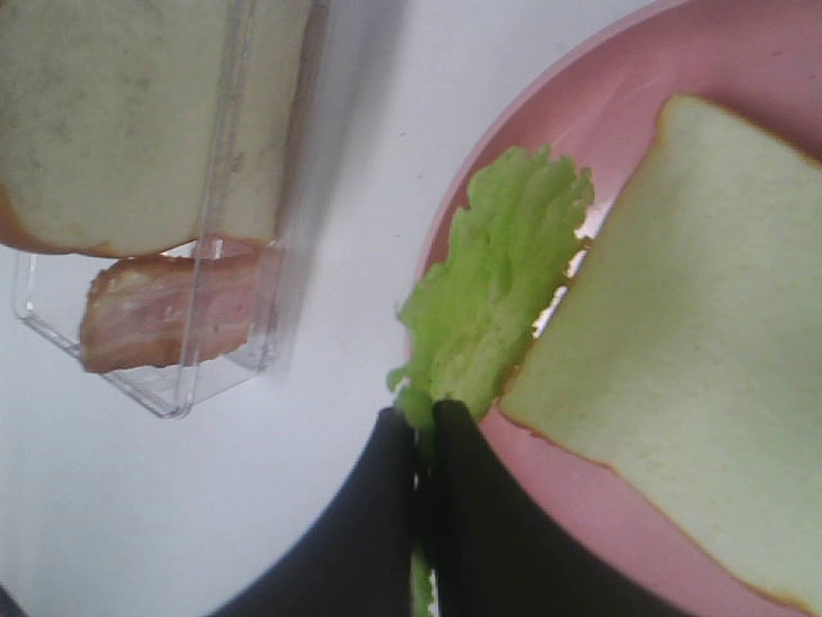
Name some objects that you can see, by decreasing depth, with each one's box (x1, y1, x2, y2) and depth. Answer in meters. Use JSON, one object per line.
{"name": "bacon slice", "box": [80, 251, 261, 373], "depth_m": 0.232}
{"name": "clear plastic container", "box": [0, 0, 328, 418], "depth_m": 0.220}
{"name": "white bread slice", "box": [0, 0, 312, 257], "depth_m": 0.191}
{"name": "pink plate", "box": [425, 0, 822, 617], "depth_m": 0.190}
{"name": "white bread slice", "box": [501, 95, 822, 614], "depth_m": 0.170}

